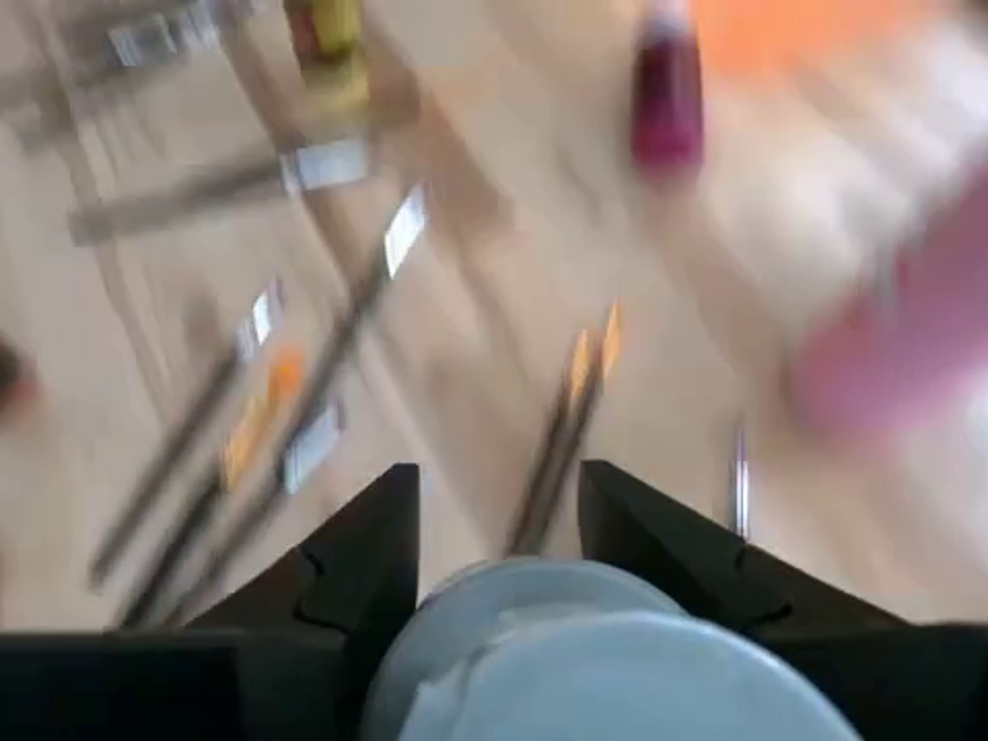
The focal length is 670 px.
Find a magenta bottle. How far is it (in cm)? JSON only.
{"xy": [667, 64], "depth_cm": 33.1}
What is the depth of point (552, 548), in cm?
24.5
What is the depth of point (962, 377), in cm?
21.8
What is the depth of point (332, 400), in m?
0.276
